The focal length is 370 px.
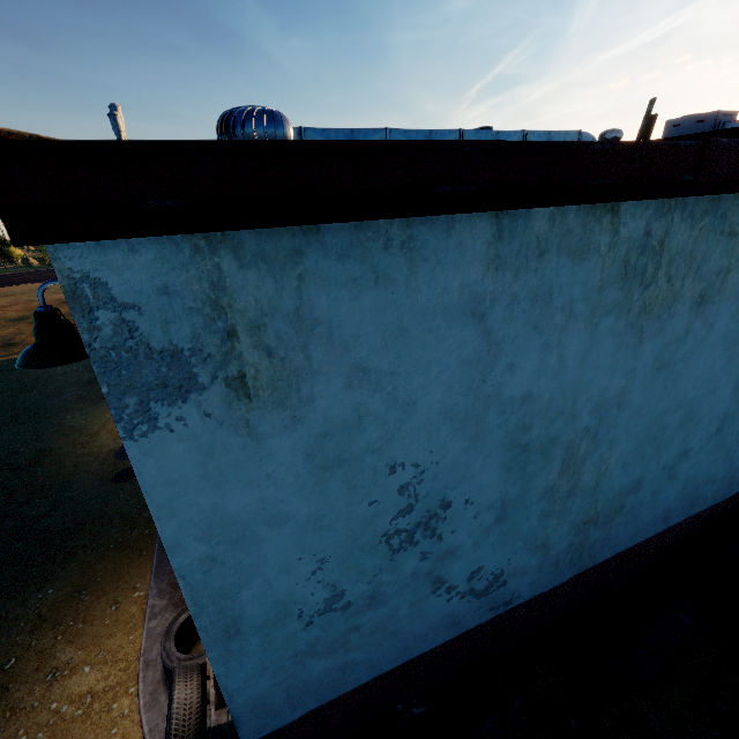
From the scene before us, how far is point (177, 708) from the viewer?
2.79 metres

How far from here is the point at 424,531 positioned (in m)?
2.34

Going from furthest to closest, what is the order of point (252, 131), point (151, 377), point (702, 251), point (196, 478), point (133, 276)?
point (252, 131) → point (702, 251) → point (196, 478) → point (151, 377) → point (133, 276)

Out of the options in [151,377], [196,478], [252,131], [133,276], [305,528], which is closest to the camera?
[133,276]

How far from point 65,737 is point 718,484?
22.1 feet

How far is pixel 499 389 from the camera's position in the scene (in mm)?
2125

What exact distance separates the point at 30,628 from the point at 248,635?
4.02 m

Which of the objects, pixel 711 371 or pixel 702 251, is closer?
pixel 702 251

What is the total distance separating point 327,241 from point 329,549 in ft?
5.38

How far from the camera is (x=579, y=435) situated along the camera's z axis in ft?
8.54

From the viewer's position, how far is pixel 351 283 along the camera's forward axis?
1.55m

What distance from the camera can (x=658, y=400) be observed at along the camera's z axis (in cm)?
283

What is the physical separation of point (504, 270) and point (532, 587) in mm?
2818

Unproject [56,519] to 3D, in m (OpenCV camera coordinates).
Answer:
(-4.84, 2.31, 5.70)

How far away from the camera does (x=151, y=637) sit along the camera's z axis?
3.89 metres

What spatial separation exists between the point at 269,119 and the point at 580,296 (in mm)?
2592

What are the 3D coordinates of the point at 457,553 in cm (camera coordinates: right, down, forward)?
(61, 128, 257)

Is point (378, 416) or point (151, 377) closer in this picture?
point (151, 377)

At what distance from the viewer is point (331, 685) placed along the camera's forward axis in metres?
2.58

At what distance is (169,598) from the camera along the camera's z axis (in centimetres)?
427

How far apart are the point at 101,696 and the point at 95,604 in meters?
1.15

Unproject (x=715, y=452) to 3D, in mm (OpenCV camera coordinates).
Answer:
(3349, 799, 3578)

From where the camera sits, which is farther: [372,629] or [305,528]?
[372,629]
